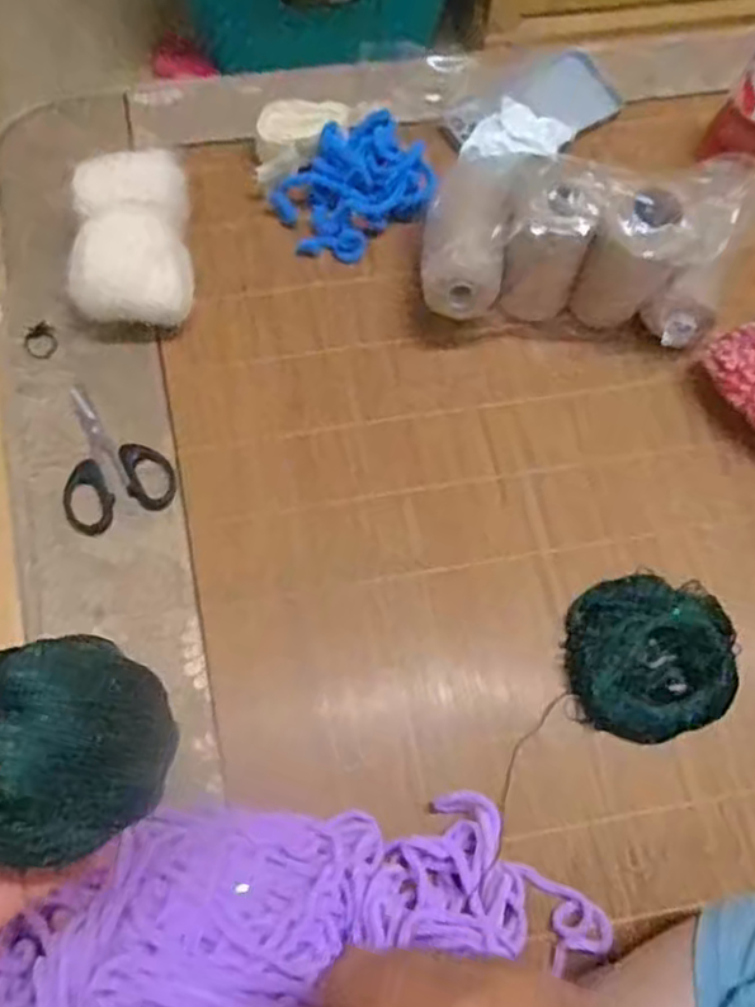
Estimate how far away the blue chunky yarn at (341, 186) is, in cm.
66.7
